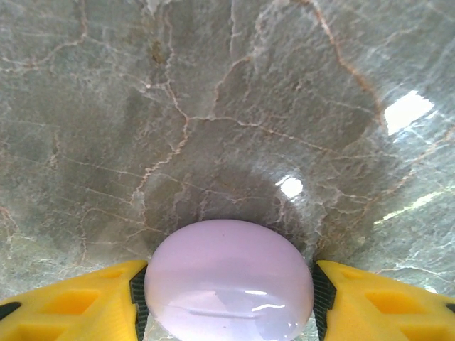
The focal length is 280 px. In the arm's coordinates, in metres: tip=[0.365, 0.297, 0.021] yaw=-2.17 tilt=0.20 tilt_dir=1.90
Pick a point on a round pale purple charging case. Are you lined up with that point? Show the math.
Round pale purple charging case: at (229, 280)
Spot straight below the gripper: (231, 272)
Error right in the picture ≈ 0.001 m
Error up in the picture ≈ 0.018 m (measured parallel to the ground, though from here the point appears below the landing spot)
Picture right, in the arm's axes = (cos(yaw), sin(yaw)) = (cos(-2.17), sin(-2.17)) = (-0.564, -0.826)
Picture up, in the arm's axes = (-sin(yaw), cos(yaw)) = (0.826, -0.564)
Move = error right · picture right + error up · picture up = 0.001 · (-0.564, -0.826) + 0.018 · (0.826, -0.564) = (0.014, -0.011) m
New position = tip + move = (0.365, 0.297) + (0.014, -0.011) = (0.379, 0.286) m
Length of the move = √(0.014² + (-0.011)²) = 0.018 m
Lined up (within 0.02 m)? 0.018 < 0.02, so yes
